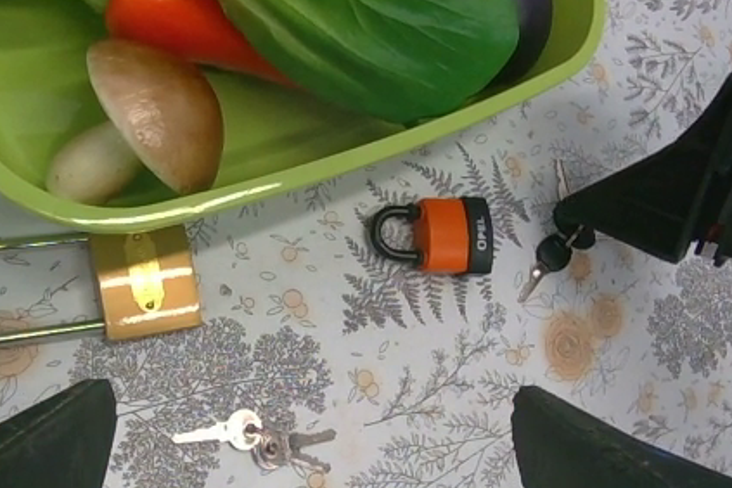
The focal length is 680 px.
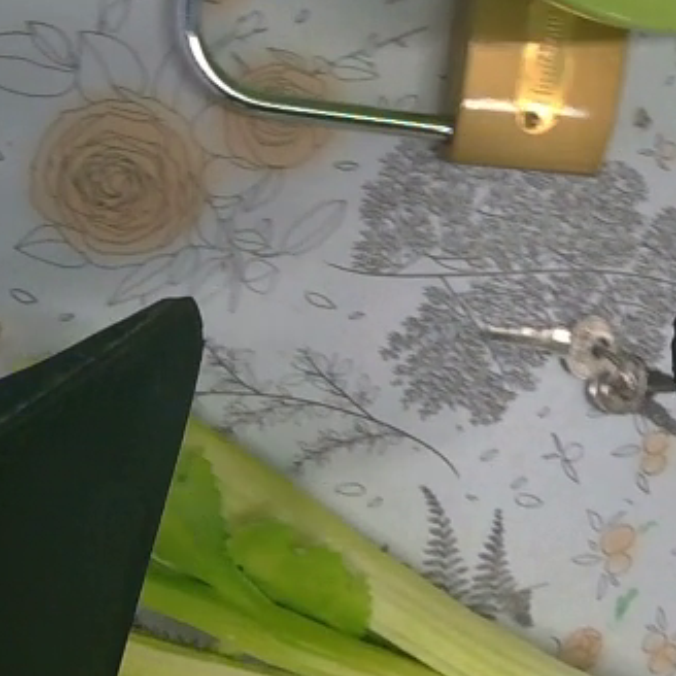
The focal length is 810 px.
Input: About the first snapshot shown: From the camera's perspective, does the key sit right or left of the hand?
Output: left
